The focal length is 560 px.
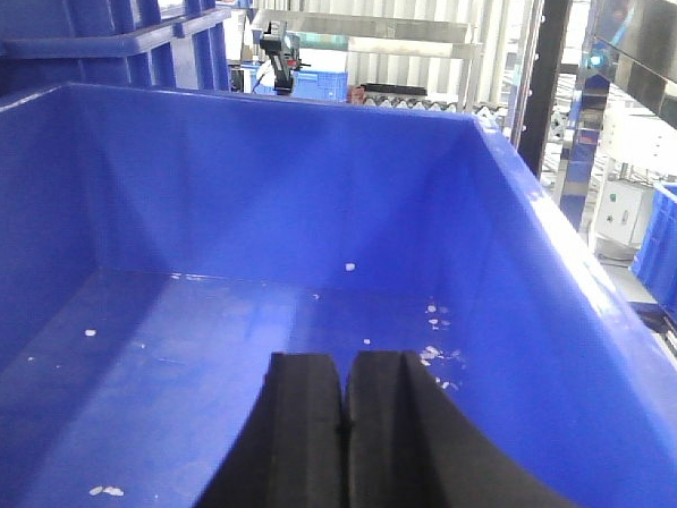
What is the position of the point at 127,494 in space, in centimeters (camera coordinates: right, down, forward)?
(-11.7, 13.4, 32.1)

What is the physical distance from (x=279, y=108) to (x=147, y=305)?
0.201m

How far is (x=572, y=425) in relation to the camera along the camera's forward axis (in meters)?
0.212

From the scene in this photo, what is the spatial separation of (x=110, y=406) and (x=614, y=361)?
316mm

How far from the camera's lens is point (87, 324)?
1.489ft

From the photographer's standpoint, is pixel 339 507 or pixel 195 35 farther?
pixel 195 35

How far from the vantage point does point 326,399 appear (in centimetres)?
9.4

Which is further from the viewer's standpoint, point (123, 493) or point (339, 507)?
point (123, 493)

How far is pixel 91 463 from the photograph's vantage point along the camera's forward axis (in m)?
0.338

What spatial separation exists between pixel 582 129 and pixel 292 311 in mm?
549

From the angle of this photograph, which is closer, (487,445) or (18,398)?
(487,445)

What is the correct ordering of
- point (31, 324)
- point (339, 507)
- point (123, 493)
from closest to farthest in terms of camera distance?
point (339, 507), point (123, 493), point (31, 324)

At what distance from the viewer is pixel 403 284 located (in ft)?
1.699

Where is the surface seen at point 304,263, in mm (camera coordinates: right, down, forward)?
(-31, 9, 515)

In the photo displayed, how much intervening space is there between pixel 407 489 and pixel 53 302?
447 mm

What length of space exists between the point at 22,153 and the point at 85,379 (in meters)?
0.167

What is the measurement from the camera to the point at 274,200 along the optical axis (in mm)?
491

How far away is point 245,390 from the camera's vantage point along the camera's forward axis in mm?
401

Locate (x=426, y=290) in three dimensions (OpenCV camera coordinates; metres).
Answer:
(0.082, 0.034, 0.519)

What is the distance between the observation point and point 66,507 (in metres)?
0.311

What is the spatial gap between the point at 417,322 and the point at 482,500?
0.421 m

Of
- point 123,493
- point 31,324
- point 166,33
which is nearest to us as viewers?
point 123,493

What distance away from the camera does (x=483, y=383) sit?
0.353 meters
